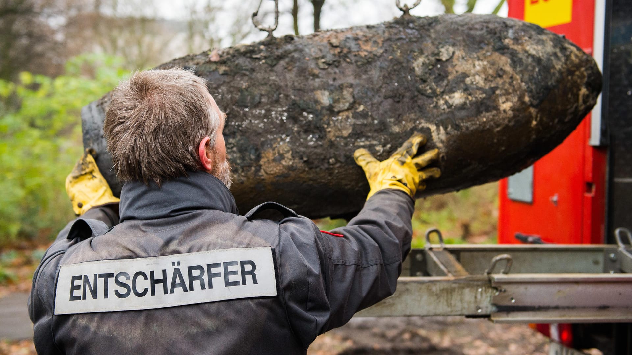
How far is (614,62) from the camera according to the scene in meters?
2.49

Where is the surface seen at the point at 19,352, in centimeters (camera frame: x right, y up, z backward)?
(-252, -149, -393)

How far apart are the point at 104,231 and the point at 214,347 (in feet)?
1.60

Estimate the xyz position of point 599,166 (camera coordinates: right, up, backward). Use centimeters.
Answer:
(157, 6, -256)

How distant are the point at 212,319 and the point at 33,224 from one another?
25.1ft

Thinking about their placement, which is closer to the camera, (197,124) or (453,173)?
(197,124)

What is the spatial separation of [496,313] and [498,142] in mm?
729

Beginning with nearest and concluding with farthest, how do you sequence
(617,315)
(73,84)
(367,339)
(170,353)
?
(170,353), (617,315), (367,339), (73,84)

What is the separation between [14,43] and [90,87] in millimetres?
4005

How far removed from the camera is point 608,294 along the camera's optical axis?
182 cm

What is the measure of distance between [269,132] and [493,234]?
6.31 metres

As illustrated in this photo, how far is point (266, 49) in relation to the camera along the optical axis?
208 centimetres

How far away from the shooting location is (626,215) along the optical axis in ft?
8.20

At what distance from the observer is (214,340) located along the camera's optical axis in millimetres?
1084

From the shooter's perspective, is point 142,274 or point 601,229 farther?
point 601,229

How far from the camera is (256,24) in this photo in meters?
2.03

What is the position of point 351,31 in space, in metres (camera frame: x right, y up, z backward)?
(0.16, 0.68, -2.14)

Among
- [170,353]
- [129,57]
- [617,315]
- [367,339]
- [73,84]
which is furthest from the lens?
[129,57]

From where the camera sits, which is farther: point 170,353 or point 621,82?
point 621,82

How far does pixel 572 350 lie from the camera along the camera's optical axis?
248 centimetres

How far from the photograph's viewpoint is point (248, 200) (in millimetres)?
2051

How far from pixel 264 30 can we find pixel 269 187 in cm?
70

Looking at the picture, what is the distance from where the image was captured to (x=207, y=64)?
2.03m
